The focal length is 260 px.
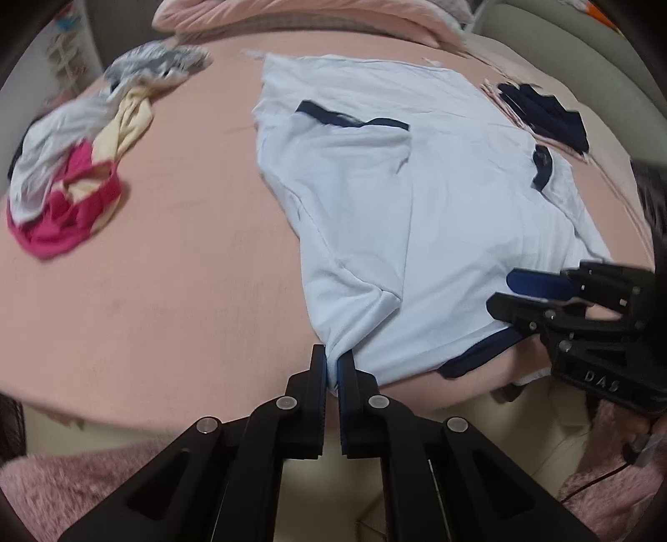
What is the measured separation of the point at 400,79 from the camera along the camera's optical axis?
28.7 centimetres

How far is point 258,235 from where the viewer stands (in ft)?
0.52

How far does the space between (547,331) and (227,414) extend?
6.92 inches

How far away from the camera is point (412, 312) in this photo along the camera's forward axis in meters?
0.14

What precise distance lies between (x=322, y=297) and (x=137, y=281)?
0.13 meters

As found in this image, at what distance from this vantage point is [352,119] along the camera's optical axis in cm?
20.1

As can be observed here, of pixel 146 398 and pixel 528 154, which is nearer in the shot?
pixel 146 398

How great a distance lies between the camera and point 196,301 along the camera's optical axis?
0.457 feet

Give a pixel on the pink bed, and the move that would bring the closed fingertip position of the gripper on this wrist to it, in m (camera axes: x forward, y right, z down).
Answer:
(166,271), offset (0.015, -0.108, -0.043)

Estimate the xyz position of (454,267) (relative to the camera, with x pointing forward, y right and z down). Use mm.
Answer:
(150, 79, -11)

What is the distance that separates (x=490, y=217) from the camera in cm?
17.0

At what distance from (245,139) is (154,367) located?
0.660 feet

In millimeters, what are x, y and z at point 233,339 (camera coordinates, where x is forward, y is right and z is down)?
(132, -53, 30)

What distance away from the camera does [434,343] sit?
0.441ft

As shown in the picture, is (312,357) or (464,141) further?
(464,141)

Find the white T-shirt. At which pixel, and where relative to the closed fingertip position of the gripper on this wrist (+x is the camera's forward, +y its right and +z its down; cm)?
(417, 217), offset (3.4, 6.0, -8.1)

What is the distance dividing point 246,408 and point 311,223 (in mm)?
111

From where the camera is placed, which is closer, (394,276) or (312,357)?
(312,357)

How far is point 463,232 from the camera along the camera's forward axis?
0.531 ft
